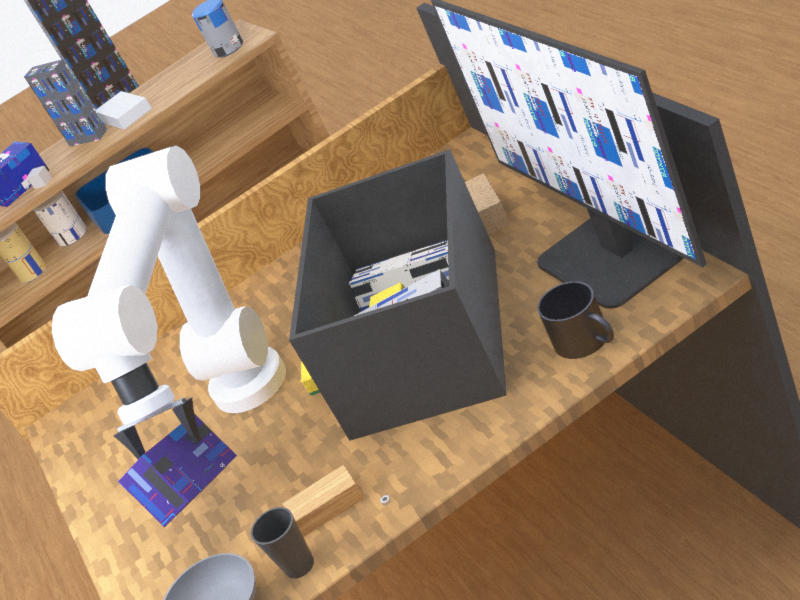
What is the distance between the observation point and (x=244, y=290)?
2376 mm

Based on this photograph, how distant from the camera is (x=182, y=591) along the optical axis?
1769mm

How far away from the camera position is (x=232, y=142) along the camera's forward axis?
2.79m

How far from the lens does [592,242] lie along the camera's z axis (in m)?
2.04

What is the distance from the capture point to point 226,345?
6.606 ft

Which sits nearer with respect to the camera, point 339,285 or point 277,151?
point 339,285

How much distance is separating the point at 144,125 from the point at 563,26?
2003 millimetres

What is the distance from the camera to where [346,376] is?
6.015 ft

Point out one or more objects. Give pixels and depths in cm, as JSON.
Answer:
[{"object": "cup", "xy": [283, 542], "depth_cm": 168.1}, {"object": "monitor", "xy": [580, 149], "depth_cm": 183.4}]

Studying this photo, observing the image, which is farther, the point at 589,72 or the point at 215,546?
the point at 215,546

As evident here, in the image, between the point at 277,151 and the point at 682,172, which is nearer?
the point at 682,172

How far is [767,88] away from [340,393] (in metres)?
2.06

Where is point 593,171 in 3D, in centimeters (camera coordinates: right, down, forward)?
(29.1, -19.3, 184.2)

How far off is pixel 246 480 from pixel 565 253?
2.112 feet

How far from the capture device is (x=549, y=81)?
5.843ft

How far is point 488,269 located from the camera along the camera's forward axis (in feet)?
6.67

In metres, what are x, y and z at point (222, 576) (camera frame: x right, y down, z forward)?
(-0.258, 0.401, 1.776)

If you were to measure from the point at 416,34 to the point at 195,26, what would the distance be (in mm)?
1435
